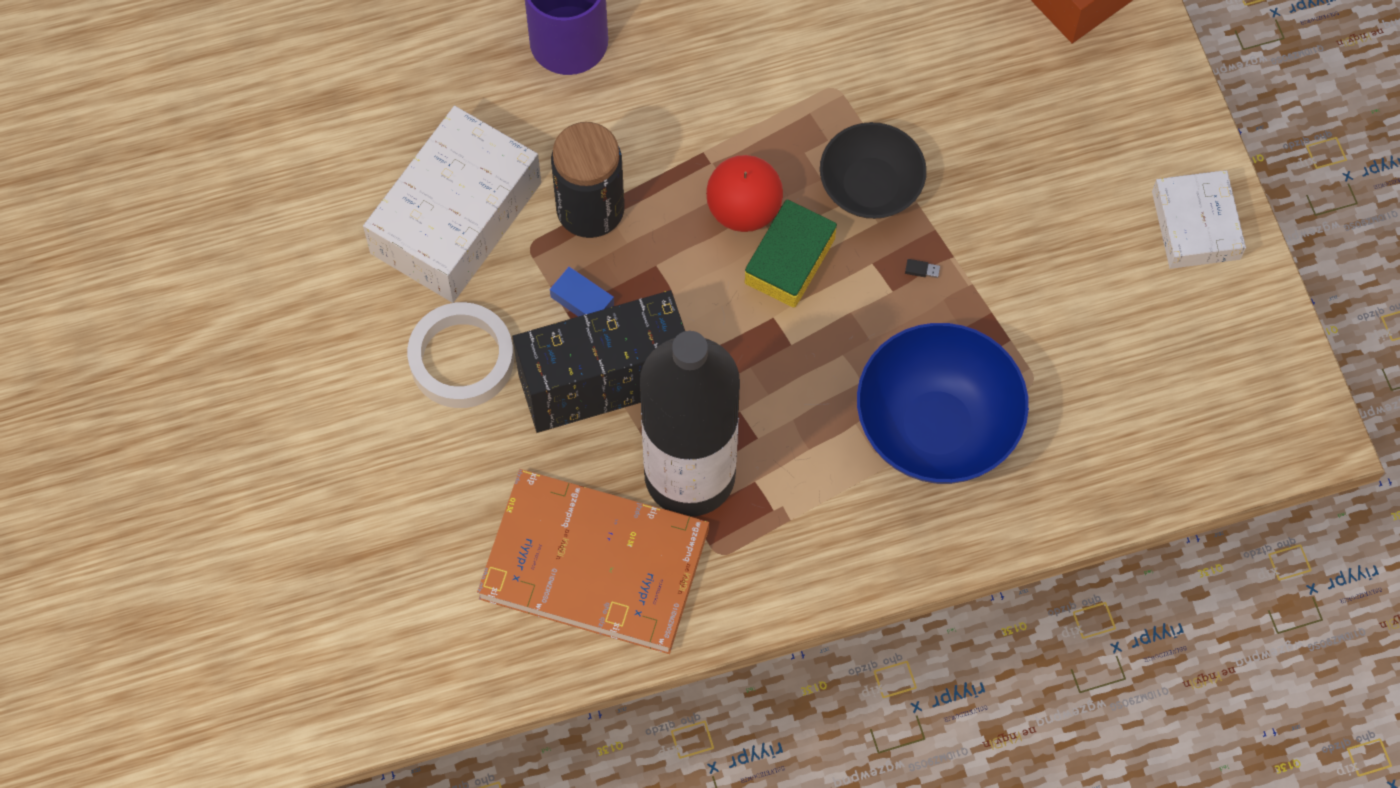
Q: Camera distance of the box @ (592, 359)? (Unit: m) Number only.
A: 2.45
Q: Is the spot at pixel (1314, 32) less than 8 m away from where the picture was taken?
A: Yes.
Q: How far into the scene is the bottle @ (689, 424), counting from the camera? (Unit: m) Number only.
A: 2.28
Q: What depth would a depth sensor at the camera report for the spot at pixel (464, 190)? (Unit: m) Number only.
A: 2.55
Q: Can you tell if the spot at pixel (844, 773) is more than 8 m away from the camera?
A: No.
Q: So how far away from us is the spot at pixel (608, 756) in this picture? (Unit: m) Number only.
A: 3.28
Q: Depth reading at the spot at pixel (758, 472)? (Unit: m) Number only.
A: 2.51
